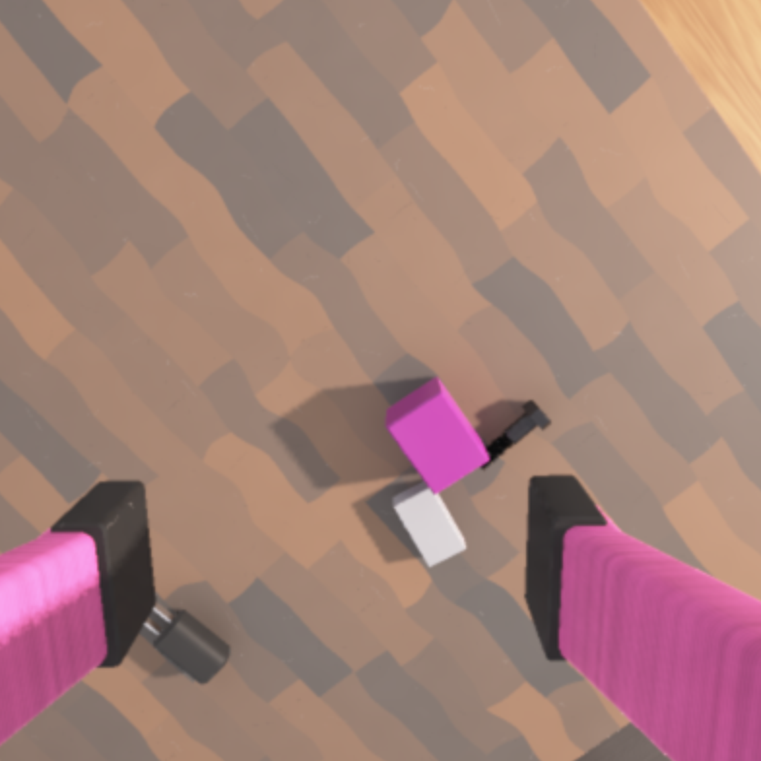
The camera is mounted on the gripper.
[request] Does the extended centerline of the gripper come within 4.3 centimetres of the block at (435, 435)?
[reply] no
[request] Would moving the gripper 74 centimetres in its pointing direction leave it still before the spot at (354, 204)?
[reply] no
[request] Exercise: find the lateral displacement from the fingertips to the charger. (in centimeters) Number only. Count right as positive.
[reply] -12.3
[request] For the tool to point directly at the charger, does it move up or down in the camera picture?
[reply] down
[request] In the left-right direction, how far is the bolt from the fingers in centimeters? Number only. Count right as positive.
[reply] 9.2
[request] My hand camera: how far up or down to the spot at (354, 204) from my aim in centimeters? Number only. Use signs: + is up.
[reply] 6.7
